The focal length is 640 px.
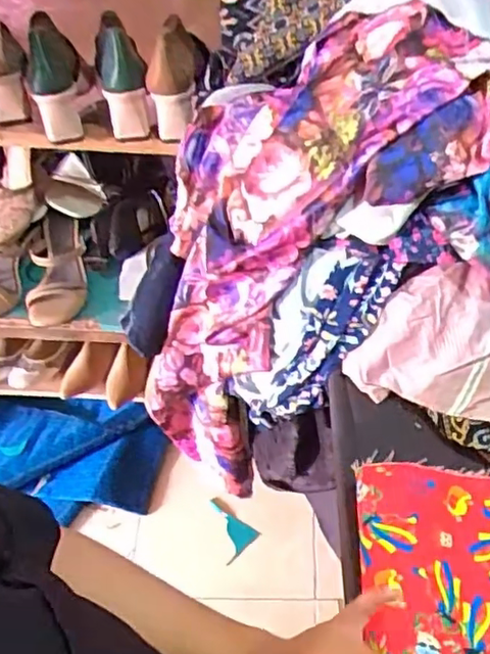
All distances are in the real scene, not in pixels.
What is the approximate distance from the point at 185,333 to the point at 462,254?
0.357 metres

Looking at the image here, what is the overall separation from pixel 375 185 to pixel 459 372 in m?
0.177

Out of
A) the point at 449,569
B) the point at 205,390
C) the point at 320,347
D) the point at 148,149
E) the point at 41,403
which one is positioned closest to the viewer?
the point at 449,569

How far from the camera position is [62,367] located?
143.4 cm

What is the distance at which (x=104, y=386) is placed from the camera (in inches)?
56.58

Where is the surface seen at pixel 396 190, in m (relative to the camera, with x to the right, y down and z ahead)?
(0.127, -0.113, 0.539)

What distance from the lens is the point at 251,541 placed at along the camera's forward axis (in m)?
1.426

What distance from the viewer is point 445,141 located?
532 millimetres

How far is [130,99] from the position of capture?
2.950 ft

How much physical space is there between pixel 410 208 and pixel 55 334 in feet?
2.279

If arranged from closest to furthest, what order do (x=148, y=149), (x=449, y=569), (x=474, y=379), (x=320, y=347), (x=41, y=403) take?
(x=449, y=569) < (x=474, y=379) < (x=320, y=347) < (x=148, y=149) < (x=41, y=403)

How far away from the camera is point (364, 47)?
2.024 ft

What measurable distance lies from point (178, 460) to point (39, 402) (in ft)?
1.214

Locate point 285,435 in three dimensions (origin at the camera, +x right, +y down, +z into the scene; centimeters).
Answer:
(5.1, 13.7, 78.9)

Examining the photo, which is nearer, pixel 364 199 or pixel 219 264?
pixel 364 199

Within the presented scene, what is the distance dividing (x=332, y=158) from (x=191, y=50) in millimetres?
450

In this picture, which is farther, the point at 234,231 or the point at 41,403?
the point at 41,403

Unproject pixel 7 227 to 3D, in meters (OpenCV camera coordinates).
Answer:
(-0.377, -0.155, 1.066)

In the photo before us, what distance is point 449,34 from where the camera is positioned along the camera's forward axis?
22.94 inches

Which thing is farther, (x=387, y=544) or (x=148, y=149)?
(x=148, y=149)

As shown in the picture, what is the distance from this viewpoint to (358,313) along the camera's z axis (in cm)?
58.2

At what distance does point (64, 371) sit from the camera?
142.6 centimetres

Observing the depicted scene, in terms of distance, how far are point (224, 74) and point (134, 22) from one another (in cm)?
39.1
